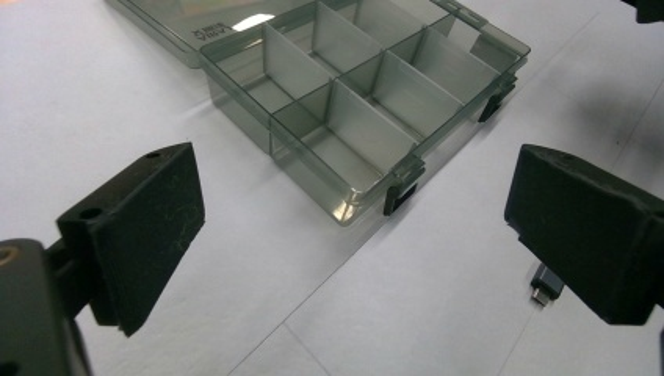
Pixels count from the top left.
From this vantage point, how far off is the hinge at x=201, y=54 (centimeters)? 19.2 cm
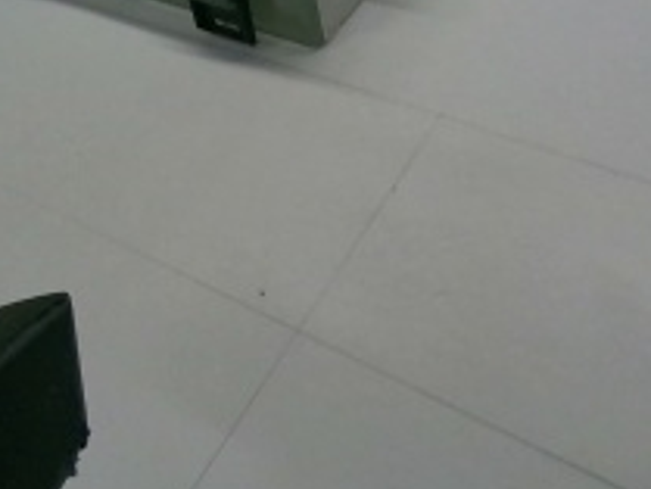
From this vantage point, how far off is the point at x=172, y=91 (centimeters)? 26.9 cm
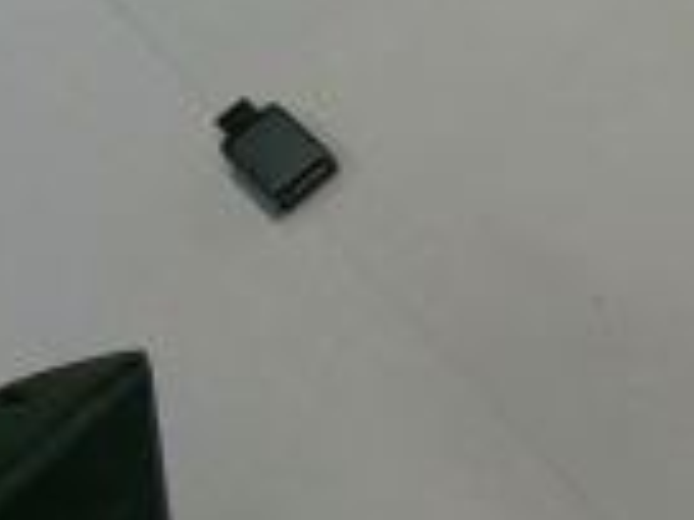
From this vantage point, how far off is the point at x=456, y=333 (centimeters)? 19.0 cm
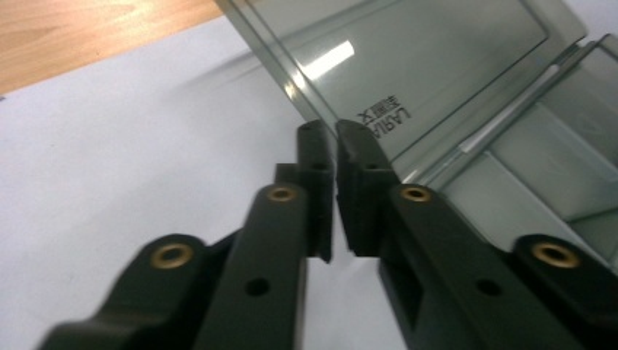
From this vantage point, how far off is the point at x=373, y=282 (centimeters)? 14.6 cm
